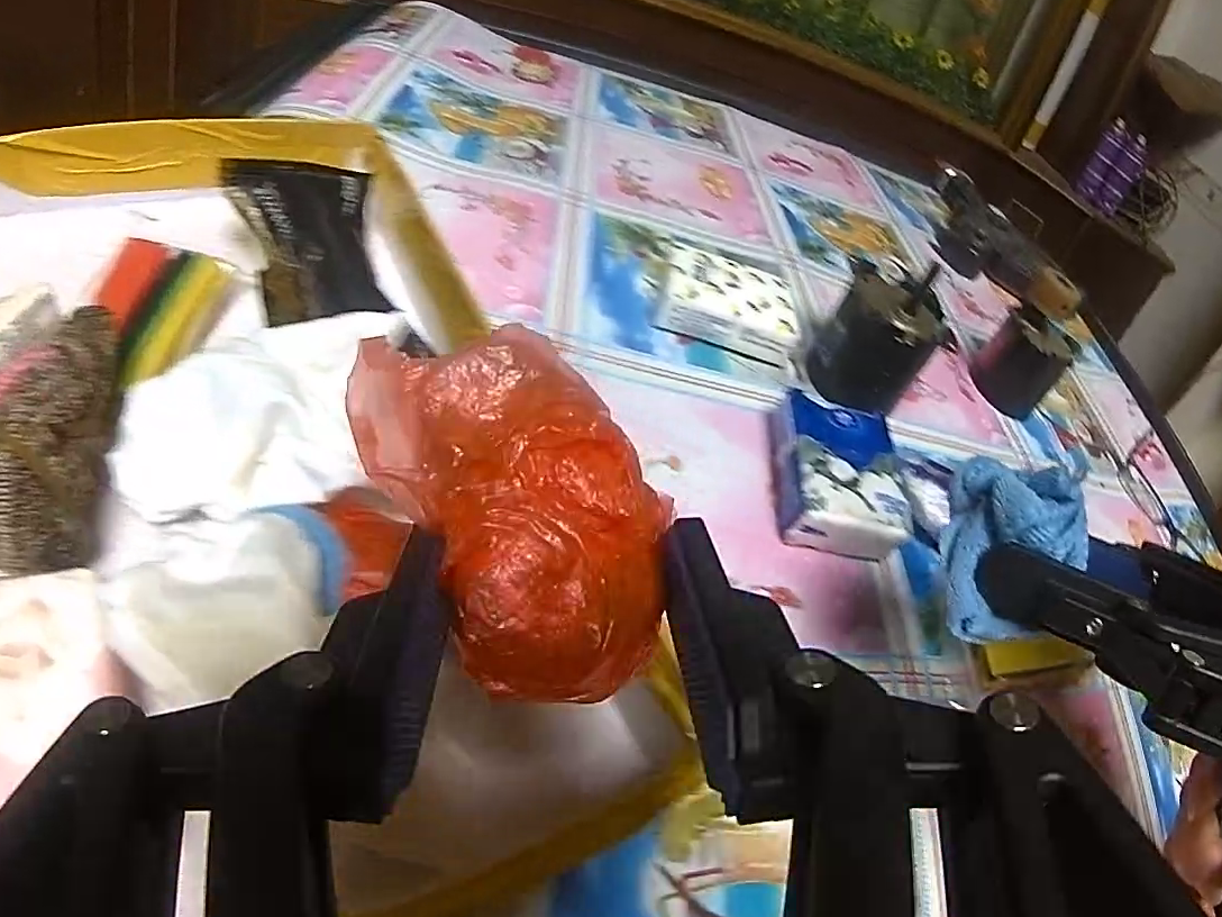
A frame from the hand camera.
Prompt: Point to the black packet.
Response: (306, 246)

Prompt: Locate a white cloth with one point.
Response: (238, 443)

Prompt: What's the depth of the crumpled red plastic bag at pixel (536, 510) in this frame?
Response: 4.1 in.

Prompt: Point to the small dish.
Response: I can't answer that: there isn't a small dish in the photo.

